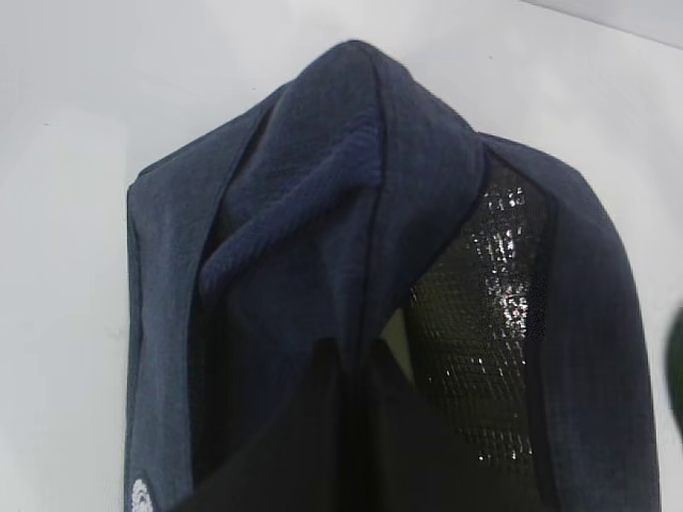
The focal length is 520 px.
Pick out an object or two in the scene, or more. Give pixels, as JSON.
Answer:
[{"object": "bag", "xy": [320, 245]}]

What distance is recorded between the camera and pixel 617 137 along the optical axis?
386mm

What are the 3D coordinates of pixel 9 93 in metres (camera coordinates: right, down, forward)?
(-0.162, -0.071, 0.255)

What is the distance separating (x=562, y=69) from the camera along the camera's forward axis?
386 mm

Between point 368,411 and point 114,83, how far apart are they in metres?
0.249

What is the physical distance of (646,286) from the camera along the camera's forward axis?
1.183ft

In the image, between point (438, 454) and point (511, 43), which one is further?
point (511, 43)

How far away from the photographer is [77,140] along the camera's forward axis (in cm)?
26.3

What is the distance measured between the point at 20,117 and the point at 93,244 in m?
0.071

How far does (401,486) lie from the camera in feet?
0.216

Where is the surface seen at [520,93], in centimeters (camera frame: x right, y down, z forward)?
(12.3, -10.3, 36.7)

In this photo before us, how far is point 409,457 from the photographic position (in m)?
0.073

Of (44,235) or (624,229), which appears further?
(624,229)

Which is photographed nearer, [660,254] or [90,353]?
[90,353]

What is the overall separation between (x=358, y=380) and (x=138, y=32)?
256 mm

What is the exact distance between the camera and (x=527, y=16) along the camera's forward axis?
38.6cm

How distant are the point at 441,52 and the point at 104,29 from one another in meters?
0.207

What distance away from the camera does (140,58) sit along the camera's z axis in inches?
11.21
